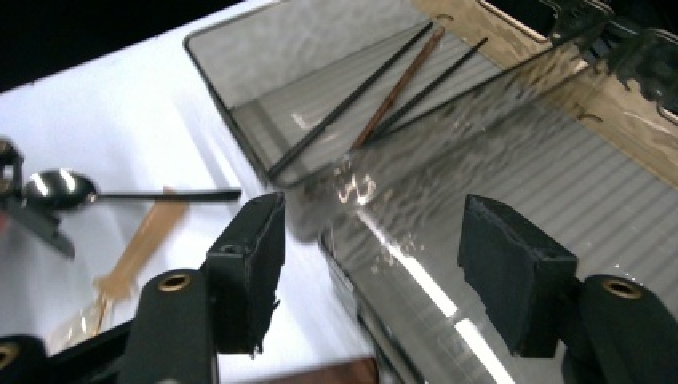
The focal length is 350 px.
Estimate how far from the lens the metal spoon at x=59, y=188 is.
=> roughly 26.5 cm
Estimate how far from the lens point x=275, y=95 is.
=> roughly 31.8 cm
Estimate how far from the lens point x=328, y=156 is.
=> roughly 27.7 cm
Estimate how far from the lens point x=578, y=77 is.
=> roughly 21.3 cm
